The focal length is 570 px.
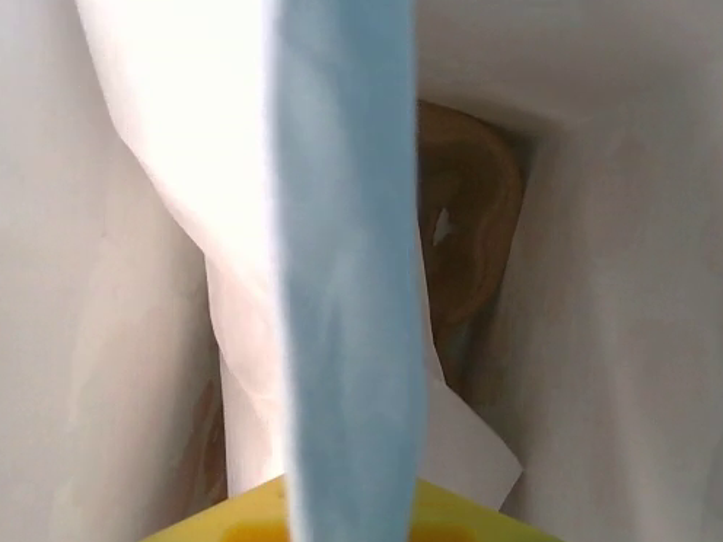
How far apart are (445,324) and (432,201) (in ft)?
0.228

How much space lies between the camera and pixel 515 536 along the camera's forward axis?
2.58 inches

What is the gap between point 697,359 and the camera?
0.132m

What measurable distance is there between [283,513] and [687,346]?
0.110m

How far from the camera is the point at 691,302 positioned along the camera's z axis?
5.49 inches

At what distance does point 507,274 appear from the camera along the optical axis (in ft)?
0.893

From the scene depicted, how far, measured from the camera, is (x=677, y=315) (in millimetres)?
144

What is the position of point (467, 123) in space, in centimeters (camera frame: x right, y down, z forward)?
(4.9, -6.9, 27.0)

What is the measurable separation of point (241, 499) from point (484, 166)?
232 mm

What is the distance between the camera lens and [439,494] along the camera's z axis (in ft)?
0.252

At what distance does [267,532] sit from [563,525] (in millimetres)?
124

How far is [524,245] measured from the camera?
10.25 inches

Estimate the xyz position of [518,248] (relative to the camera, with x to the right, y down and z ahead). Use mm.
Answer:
(72, -10, 266)

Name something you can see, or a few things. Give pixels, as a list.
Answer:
- blurred pale-blue strip [344,214]

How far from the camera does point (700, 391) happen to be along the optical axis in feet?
0.421
